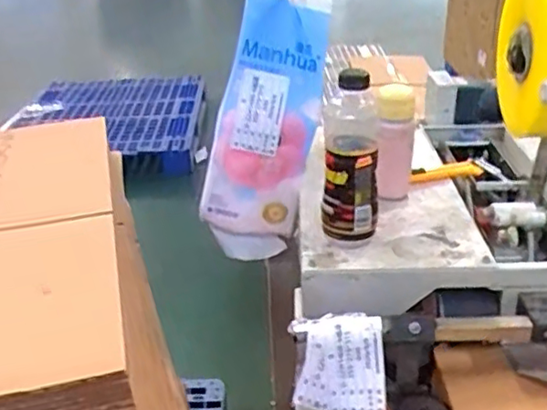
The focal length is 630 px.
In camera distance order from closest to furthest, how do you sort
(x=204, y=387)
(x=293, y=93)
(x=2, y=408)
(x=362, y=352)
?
(x=2, y=408) → (x=362, y=352) → (x=293, y=93) → (x=204, y=387)

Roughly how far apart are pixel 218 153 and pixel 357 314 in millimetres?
376

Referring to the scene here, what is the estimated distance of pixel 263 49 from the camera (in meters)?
1.05

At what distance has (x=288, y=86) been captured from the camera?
40.79 inches

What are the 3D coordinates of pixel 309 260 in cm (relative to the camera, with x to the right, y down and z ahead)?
(4.9, 7.6, 86.0)

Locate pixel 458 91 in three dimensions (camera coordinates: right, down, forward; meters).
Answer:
(0.389, -0.238, 1.312)

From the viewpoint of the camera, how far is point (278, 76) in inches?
40.48

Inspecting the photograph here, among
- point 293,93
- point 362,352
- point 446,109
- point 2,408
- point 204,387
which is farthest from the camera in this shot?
point 204,387

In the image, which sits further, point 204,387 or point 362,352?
point 204,387

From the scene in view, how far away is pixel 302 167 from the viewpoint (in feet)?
3.46

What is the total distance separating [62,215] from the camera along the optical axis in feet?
2.35

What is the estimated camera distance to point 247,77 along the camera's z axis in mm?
1031

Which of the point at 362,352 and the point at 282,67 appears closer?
the point at 362,352

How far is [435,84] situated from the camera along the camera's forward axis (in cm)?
135.2

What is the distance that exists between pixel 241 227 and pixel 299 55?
305 millimetres

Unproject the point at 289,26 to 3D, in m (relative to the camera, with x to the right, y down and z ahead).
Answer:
(0.027, -0.293, 1.030)

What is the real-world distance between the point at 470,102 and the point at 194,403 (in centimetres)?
103.0

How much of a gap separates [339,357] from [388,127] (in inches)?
13.07

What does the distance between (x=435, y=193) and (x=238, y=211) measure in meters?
0.33

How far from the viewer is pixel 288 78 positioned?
3.412ft

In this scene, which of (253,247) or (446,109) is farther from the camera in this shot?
(446,109)

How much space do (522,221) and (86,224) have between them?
0.63 m

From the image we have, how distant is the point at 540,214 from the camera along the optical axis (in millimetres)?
930
